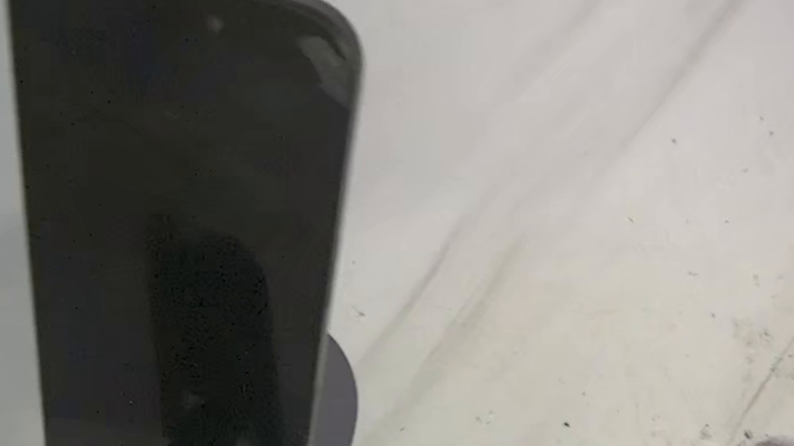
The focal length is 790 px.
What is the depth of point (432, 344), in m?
0.300
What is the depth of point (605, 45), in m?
0.348
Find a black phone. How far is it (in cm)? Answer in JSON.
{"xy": [187, 79], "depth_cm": 15.4}
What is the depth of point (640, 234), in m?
0.321
